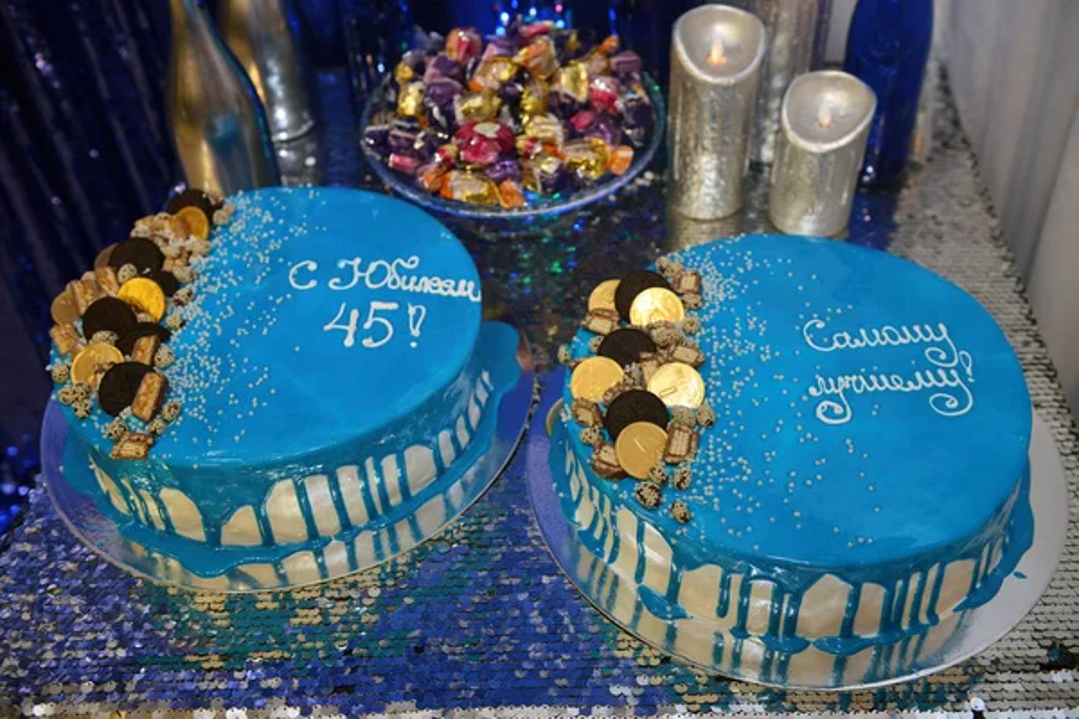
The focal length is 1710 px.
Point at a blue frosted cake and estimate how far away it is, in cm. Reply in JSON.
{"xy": [792, 459], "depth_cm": 109.6}
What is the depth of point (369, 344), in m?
1.190
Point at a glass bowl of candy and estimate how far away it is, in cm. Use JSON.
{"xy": [513, 123], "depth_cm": 138.8}
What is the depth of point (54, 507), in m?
1.206
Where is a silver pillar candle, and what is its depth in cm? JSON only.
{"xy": [819, 153], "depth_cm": 130.1}
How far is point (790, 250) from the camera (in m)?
1.246
